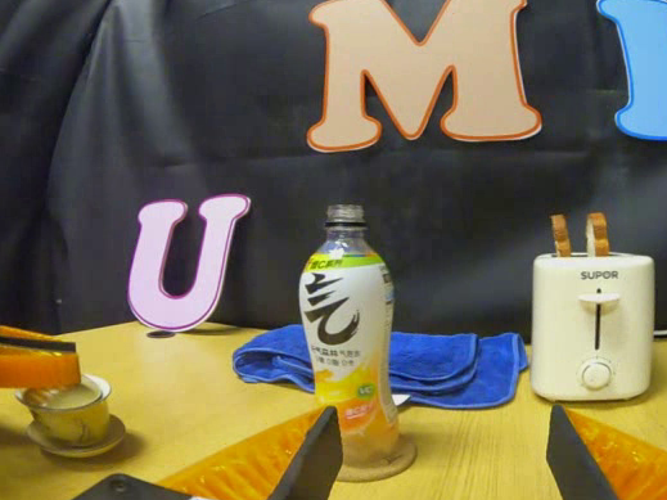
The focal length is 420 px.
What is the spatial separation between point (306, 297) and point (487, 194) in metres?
0.414

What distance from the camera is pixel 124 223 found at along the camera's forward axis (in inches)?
37.27

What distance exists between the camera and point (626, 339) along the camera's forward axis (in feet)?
0.951

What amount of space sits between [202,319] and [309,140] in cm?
40.5

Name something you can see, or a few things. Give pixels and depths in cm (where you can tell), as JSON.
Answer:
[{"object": "bottle", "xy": [347, 332], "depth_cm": 25.6}, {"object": "teacup", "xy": [68, 410]}]

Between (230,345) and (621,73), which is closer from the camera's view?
(621,73)

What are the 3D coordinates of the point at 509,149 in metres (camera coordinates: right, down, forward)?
(0.253, -0.170, 0.553)

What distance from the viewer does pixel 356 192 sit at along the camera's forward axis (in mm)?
668

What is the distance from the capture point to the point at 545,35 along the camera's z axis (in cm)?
51.3

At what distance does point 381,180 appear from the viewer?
647 mm

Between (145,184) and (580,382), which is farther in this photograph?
(145,184)

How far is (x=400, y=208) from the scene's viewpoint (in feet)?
2.086

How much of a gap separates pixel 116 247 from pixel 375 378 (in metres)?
0.919

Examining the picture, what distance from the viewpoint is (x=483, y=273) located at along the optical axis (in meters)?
0.589

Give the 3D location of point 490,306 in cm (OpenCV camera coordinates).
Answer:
(23.2, 9.9, 58.4)

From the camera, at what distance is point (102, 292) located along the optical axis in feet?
3.296

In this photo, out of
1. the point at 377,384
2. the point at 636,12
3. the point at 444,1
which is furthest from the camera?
the point at 444,1

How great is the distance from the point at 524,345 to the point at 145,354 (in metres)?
0.594
